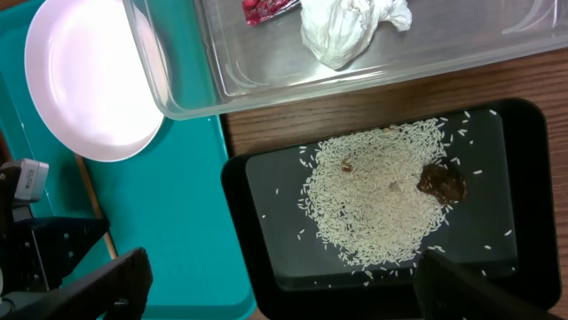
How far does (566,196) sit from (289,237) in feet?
0.846

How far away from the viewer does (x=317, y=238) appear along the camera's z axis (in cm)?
31.3

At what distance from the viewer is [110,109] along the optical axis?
33.9cm

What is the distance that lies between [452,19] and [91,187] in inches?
17.35

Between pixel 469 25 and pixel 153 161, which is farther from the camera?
pixel 153 161

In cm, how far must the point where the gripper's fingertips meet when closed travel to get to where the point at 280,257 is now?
24.7

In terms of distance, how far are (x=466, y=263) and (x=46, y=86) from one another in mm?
508

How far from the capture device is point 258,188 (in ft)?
1.039

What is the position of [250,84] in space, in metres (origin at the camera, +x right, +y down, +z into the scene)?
(-0.032, -0.075, 0.294)

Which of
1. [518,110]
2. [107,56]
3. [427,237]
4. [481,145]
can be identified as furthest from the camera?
[107,56]

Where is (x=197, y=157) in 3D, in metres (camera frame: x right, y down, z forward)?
(-0.096, -0.001, 0.328)

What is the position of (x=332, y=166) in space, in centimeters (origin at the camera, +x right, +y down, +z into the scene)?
(5.1, 0.8, 29.1)

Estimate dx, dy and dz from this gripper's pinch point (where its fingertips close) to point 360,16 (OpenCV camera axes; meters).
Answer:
(0.059, -0.140, 0.117)

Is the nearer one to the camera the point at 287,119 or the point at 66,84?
the point at 287,119

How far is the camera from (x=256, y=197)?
0.319m

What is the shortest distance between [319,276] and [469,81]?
246mm

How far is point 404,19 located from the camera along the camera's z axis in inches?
8.95

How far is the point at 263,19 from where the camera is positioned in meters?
0.262

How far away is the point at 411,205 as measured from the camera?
0.279 m

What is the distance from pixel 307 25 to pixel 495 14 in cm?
15.5

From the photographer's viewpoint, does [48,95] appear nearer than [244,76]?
No

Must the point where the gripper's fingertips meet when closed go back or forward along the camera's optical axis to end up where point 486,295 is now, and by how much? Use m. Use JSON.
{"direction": "back", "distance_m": 0.031}

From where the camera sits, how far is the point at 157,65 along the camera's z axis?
209 mm

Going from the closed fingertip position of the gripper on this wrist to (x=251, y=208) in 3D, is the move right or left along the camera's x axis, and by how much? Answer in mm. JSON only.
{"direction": "left", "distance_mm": 33}

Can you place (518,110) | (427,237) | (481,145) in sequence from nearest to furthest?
(518,110) < (481,145) < (427,237)

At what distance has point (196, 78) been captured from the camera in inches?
10.26
